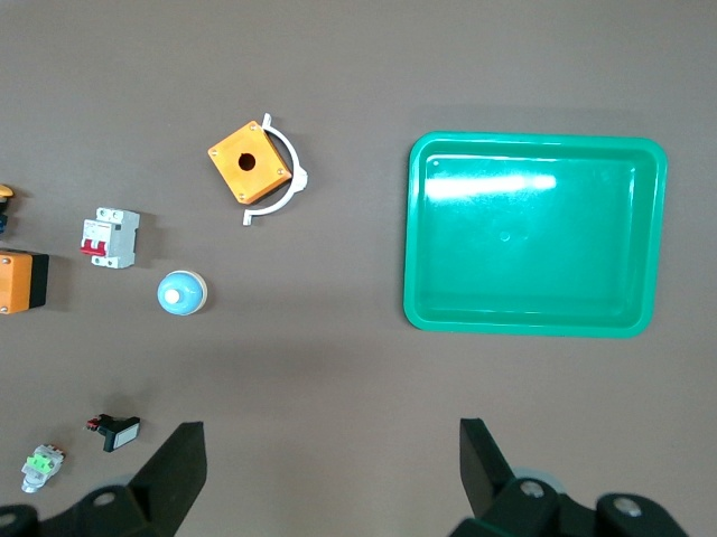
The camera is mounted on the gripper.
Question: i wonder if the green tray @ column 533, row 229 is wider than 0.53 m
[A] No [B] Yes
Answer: A

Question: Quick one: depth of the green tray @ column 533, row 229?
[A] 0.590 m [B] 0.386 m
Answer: A

